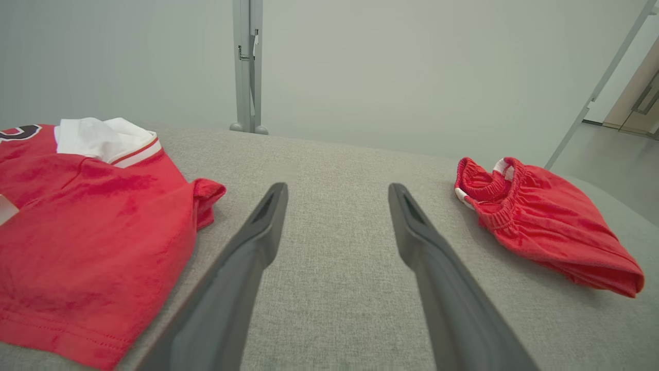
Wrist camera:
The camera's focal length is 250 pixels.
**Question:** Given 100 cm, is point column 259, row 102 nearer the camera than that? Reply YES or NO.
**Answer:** YES

